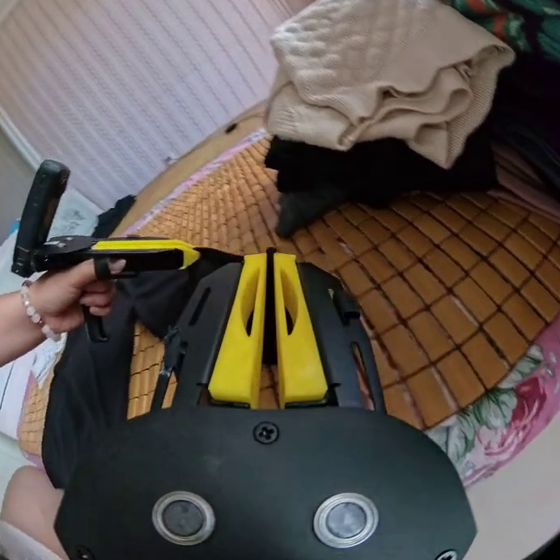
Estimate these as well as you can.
depth at the spot at (296, 375) (mm) = 67
depth at the spot at (420, 280) (mm) = 206
depth at the spot at (372, 278) (mm) = 235
depth at the spot at (125, 432) (mm) = 43
depth at the spot at (382, 321) (mm) = 206
depth at the spot at (302, 351) (mm) = 73
the spot at (401, 296) depth (mm) = 209
measured distance the spot at (401, 296) to the spot at (296, 375) (mm) = 183
